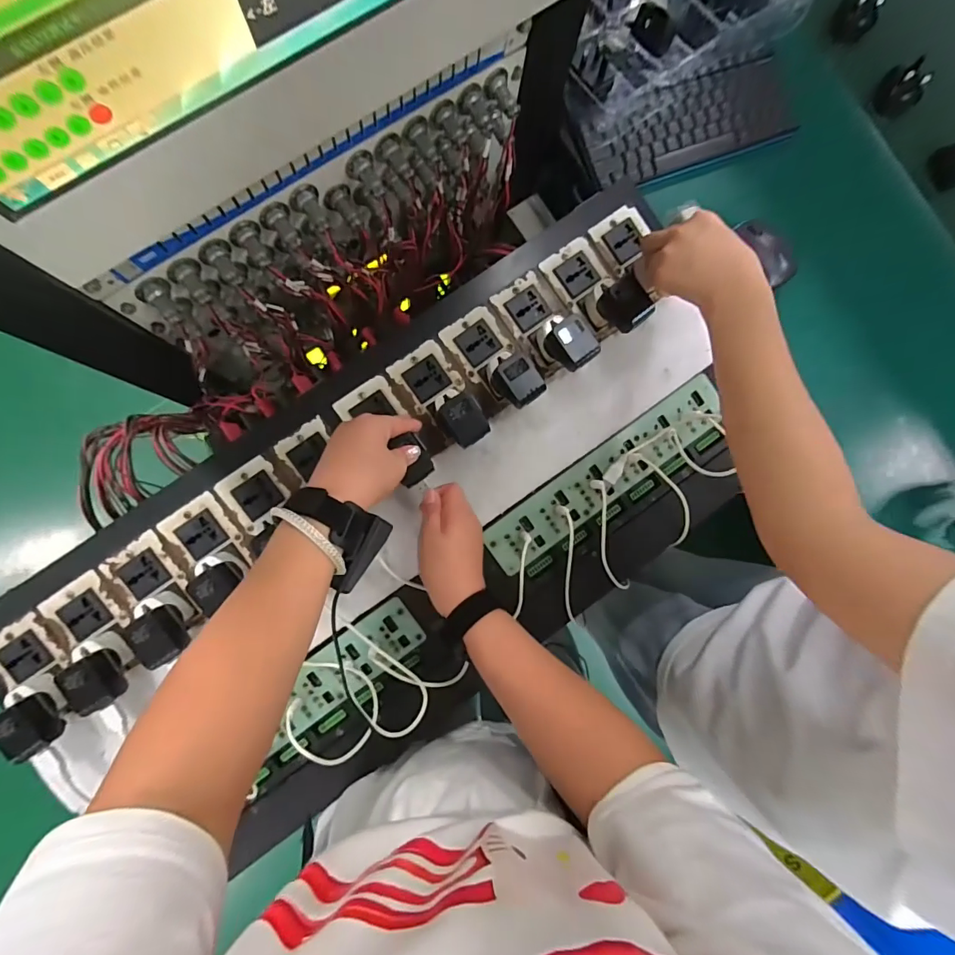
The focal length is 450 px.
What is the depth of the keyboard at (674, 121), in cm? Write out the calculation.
Edge pixels: (591, 159), (784, 90)
Actual size ≈ 25.7 cm
Apparent size = √((784 - 591)² + (159 - 90)²) = 205 px
Depth = focal length · actual size / apparent size = 450 · 25.7 / 205 = 56.4 cm
